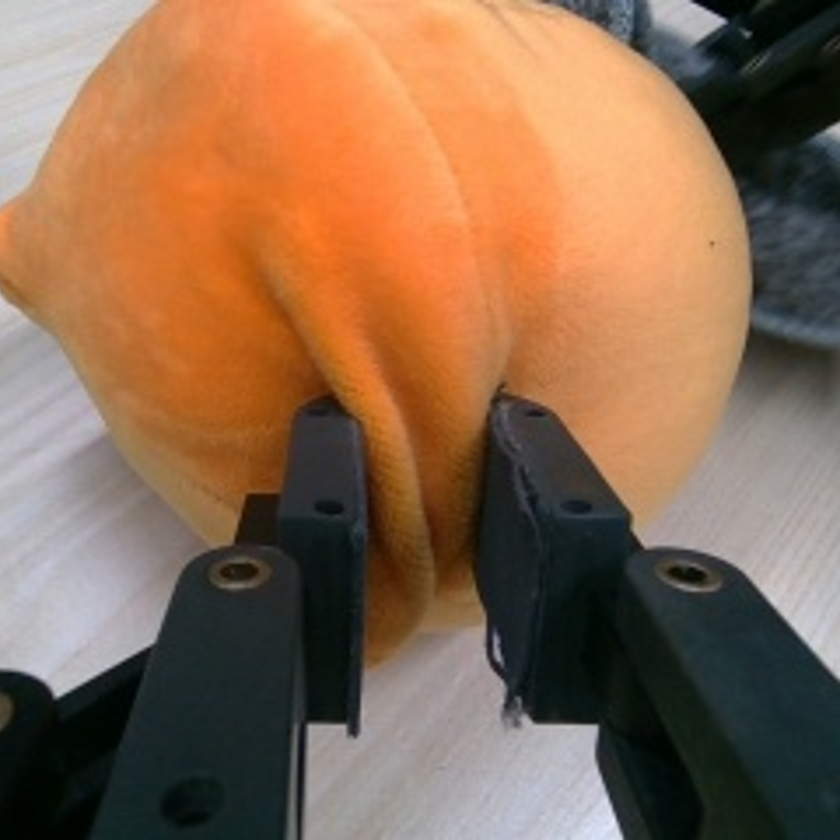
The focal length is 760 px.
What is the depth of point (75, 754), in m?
0.061
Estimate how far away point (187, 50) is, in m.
0.091
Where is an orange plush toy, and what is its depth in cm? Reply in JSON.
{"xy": [383, 264], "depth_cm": 8.4}
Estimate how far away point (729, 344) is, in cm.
11.2
